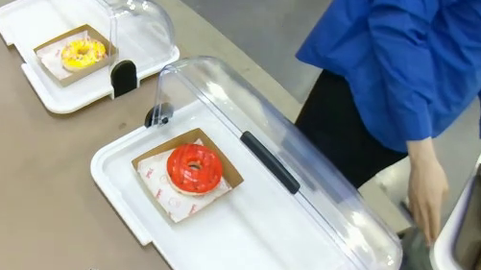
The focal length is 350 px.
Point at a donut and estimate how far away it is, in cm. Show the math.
Position in the image: (194, 165)
Opposite edges: (167, 169), (222, 169)
Size in the image = 222 - 167 = 55 px
True size: about 9.0 cm
Distance = focal length * true size / size in the image = 350 * 9.0 / 55 = 57.3 cm
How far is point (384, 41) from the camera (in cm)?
46.9
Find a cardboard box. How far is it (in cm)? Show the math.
Position in the image: (201, 202)
Opposite edges: (151, 194), (221, 152)
Size in the image = sqrt((221 - 151)^2 + (194 - 152)^2) = 82 px
True size: about 14.0 cm
Distance = focal length * true size / size in the image = 350 * 14.0 / 82 = 59.8 cm
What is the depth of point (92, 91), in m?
0.630
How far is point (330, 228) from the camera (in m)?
0.374
